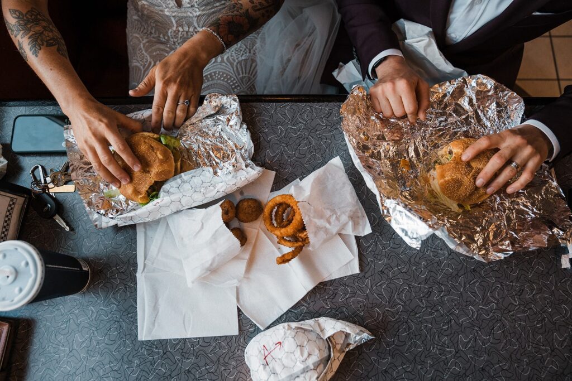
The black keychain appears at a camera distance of 0.741 m.
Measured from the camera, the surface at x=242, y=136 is 0.765 m away.
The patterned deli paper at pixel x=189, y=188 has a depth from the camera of 0.730 m.
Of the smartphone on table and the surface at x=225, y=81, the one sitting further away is the surface at x=225, y=81.
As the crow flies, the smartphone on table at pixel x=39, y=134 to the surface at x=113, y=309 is 0.347 m.
